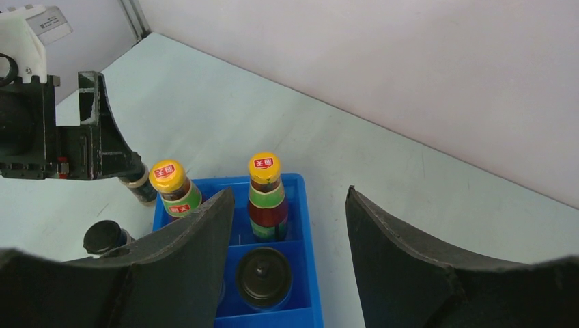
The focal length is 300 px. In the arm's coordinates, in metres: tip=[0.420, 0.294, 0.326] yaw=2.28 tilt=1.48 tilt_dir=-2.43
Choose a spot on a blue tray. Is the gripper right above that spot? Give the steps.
Blue tray: at (300, 313)
Going straight down, the gripper lands at: (287, 282)
Error right in the image ≈ 0.017 m
Error up in the image ≈ -0.024 m
Image right, in the arm's axes = (cos(yaw), sin(yaw)) = (cos(2.28), sin(2.28)) = (-0.651, 0.759)
Image up, in the arm's axes = (-sin(yaw), cos(yaw)) = (-0.759, -0.651)
Move = error right · image right + error up · image up = 0.017 · (-0.651, 0.759) + (-0.024) · (-0.759, -0.651) = (0.007, 0.029) m
New position = tip + move = (0.420, 0.294) + (0.007, 0.029) = (0.427, 0.323) m
Distance to move = √(0.007² + 0.029²) = 0.030 m
Lined up (within 0.02 m)? 0.030 ≥ 0.02, so no
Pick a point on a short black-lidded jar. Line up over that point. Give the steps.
Short black-lidded jar: at (264, 279)
Going straight down, the gripper lands at: (287, 282)
Error right in the image ≈ -0.024 m
Error up in the image ≈ 0.002 m
Image right, in the arm's axes = (cos(yaw), sin(yaw)) = (cos(2.28), sin(2.28)) = (-0.651, 0.759)
Image up, in the arm's axes = (-sin(yaw), cos(yaw)) = (-0.759, -0.651)
Move = error right · image right + error up · image up = -0.024 · (-0.651, 0.759) + 0.002 · (-0.759, -0.651) = (0.014, -0.020) m
New position = tip + move = (0.420, 0.294) + (0.014, -0.020) = (0.434, 0.274) m
Distance to move = √(0.014² + (-0.020)²) = 0.024 m
Lined up before moving (within 0.02 m)? 0.024 ≥ 0.02, so no
